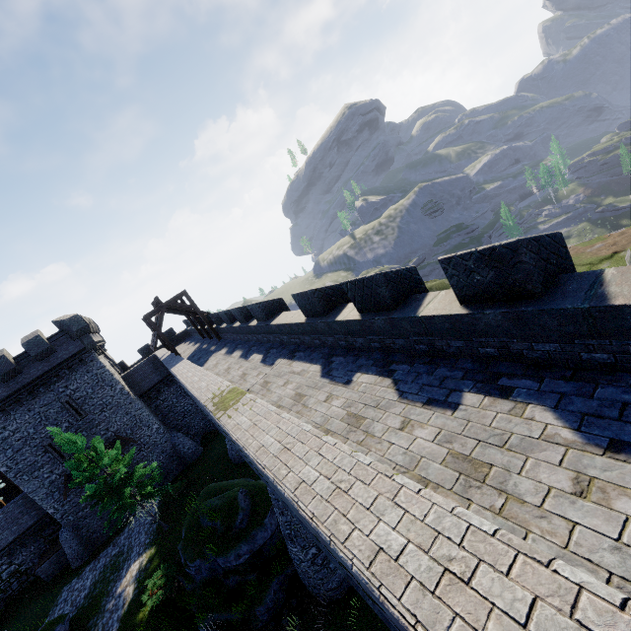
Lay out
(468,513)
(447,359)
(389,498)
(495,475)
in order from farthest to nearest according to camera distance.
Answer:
(447,359)
(495,475)
(389,498)
(468,513)

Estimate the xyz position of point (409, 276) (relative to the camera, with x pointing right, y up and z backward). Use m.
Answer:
(2.23, 0.92, -7.47)

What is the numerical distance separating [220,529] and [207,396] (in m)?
10.2

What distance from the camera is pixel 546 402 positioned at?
4.34 m

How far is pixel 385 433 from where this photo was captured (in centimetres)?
555

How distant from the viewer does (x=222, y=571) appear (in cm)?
1505

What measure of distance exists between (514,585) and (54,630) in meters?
28.0

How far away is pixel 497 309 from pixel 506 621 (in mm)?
3974

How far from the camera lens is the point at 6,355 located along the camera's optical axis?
24.1 meters

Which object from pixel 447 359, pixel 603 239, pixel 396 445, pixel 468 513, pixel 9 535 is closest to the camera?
pixel 468 513

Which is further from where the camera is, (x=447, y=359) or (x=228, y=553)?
(x=228, y=553)

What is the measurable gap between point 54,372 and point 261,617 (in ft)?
79.4

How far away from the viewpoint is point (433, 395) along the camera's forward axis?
5.69 meters

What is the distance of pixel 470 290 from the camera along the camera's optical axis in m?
5.38

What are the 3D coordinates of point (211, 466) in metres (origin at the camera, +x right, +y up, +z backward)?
(-9.04, -13.15, -27.42)

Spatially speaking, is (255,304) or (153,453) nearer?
(255,304)

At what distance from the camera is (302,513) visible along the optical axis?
147 inches

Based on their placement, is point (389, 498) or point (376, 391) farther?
point (376, 391)

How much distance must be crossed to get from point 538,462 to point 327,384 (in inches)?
201

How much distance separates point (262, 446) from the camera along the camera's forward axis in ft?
17.8

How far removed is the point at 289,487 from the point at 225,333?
58.8 ft

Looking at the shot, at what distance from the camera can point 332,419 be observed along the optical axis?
6.79 m

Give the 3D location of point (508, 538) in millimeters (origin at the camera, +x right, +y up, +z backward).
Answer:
(1455, -1685, -2381)
